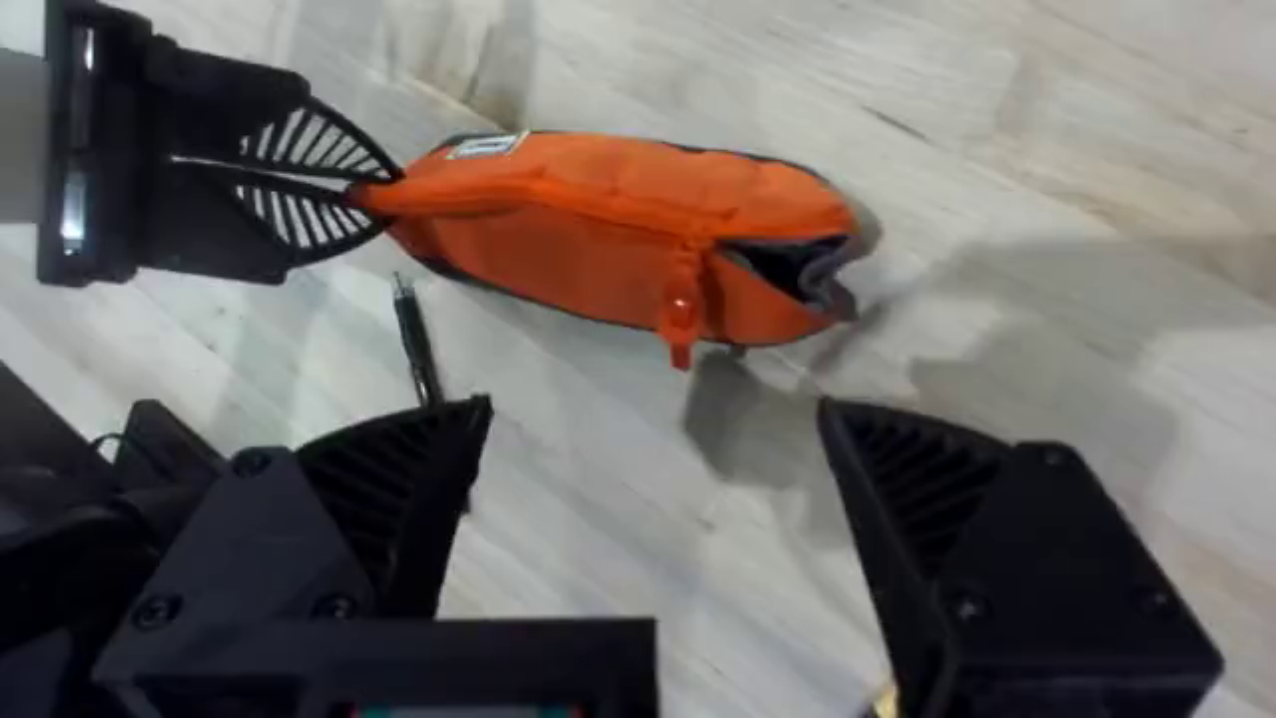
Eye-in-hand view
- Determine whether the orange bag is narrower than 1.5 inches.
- No
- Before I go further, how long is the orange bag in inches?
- 8.1 inches
